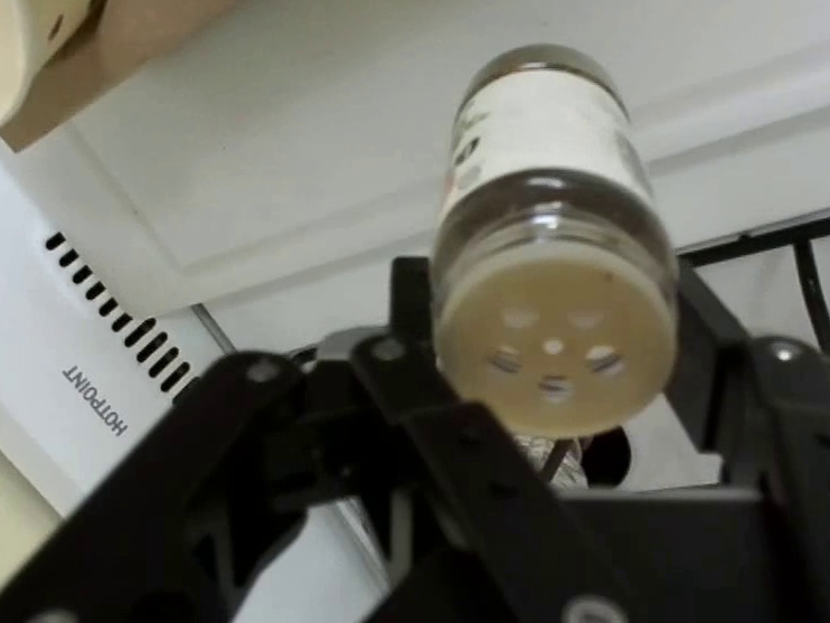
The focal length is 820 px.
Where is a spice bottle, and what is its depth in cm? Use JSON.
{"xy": [555, 263], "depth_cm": 13.5}
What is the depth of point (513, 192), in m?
0.151
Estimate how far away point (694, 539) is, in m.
0.089
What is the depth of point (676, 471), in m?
0.454
